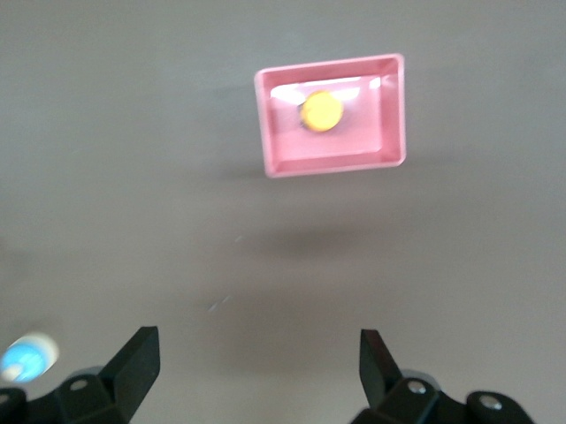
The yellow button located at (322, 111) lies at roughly 33.6 centimeters from the camera.
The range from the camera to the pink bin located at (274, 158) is 40.8 centimeters.
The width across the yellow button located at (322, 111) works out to 3.8 centimeters.
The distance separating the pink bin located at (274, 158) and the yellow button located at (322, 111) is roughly 9.4 centimeters.
